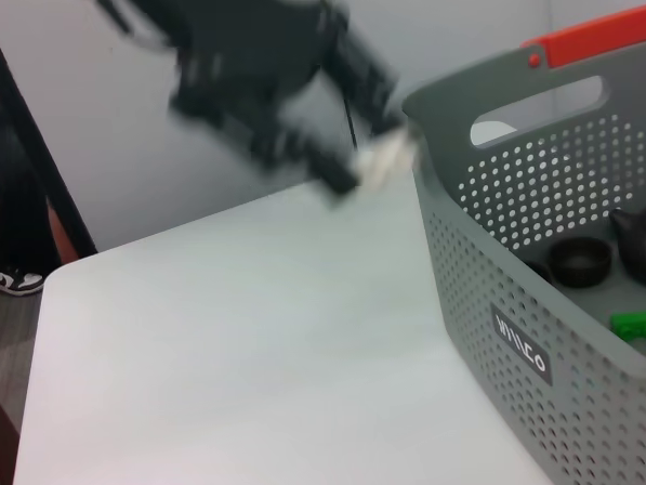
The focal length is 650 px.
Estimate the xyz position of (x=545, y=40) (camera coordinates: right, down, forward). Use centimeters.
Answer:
(15.8, -14.4, 46.9)

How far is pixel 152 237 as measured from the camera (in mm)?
789

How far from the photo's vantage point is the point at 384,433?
1.486ft

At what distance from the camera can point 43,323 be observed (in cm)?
68.2

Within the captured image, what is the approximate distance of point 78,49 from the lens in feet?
2.558

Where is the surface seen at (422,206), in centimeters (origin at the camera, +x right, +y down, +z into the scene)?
(6.8, -2.5, 44.8)

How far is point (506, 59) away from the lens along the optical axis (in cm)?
46.6

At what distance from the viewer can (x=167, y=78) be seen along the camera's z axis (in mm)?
822

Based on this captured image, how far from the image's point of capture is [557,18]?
2.699 feet

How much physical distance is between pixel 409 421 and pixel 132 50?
570 mm

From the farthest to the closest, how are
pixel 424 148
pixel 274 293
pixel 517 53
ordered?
pixel 274 293 > pixel 517 53 > pixel 424 148

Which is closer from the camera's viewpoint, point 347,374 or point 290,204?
point 347,374

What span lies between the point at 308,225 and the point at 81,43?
0.346 metres

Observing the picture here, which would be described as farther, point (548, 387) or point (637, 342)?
point (637, 342)

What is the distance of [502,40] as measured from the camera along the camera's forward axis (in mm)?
880

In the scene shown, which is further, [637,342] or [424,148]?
[637,342]

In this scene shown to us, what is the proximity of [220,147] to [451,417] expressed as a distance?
1.785 ft

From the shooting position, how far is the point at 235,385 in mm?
531

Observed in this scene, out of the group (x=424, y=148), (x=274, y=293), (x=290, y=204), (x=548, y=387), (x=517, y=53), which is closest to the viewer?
(x=548, y=387)

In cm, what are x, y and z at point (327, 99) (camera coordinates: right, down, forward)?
(0.6, -19.7, 90.1)

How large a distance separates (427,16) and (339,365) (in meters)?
0.529

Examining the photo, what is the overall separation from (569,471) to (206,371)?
0.309 meters

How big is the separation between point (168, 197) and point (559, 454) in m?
0.663
